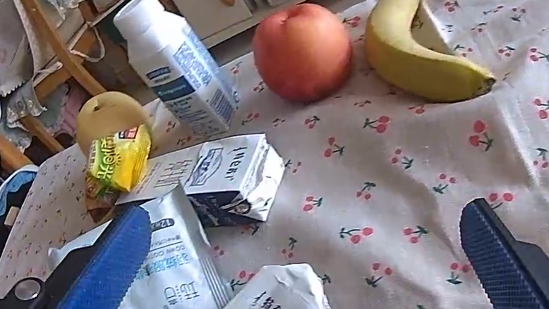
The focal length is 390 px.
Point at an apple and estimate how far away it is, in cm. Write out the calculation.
Location: (303, 50)
Opposite edges: (257, 68), (350, 39)
Size in the image = sqrt((350 - 257)^2 + (68 - 39)^2) = 97 px
Actual size ≈ 7.5 cm
Depth = focal length * actual size / size in the image = 390 * 7.5 / 97 = 30.2 cm
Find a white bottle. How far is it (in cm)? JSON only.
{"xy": [175, 72], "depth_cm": 29.2}
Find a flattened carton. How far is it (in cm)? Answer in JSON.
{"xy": [231, 178], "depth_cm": 23.5}
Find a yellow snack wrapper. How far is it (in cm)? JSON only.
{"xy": [118, 159], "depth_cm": 27.8}
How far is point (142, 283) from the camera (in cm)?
19.9
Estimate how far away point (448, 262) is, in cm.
16.7
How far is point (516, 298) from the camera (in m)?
0.07
